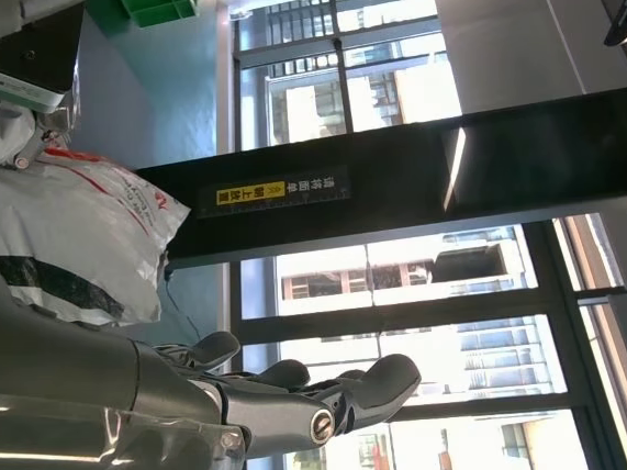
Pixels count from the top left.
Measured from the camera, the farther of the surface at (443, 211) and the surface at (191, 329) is the surface at (191, 329).
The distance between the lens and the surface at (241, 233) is 62.0cm.
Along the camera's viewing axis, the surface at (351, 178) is 62.1cm out.
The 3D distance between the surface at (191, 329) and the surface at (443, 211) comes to 50.9cm.
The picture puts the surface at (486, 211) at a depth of 57.3cm.
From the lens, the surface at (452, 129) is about 62.0cm away.
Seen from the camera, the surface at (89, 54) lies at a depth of 56.5cm.
